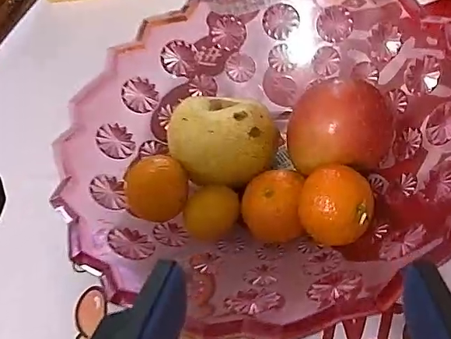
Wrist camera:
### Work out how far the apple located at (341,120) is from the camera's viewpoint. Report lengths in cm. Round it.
approx. 27 centimetres

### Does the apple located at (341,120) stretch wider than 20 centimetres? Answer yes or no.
no

